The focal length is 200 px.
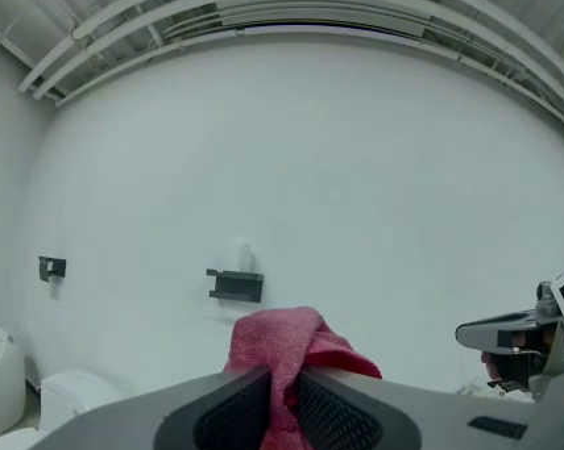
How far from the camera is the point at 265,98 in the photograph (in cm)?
86.6

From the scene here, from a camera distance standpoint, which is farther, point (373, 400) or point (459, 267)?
point (459, 267)

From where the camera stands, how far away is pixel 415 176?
701mm

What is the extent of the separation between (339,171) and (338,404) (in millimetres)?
745

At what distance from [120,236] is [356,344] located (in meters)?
1.04

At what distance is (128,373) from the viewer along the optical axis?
0.56 meters

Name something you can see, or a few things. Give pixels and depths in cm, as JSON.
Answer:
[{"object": "cloth", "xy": [290, 351], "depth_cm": 9.7}]

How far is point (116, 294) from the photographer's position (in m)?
0.67

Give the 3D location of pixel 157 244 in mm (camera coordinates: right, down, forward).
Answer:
(-488, 58, 709)

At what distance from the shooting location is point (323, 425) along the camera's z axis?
59mm

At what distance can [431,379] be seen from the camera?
473mm

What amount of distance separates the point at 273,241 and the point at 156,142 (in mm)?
757

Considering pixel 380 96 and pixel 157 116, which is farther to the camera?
pixel 157 116

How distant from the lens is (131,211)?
768mm

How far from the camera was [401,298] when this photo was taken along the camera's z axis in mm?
578

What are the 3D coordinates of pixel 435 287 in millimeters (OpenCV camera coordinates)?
(550, 198, 576)

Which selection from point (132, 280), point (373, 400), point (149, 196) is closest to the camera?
point (373, 400)

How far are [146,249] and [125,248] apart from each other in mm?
124
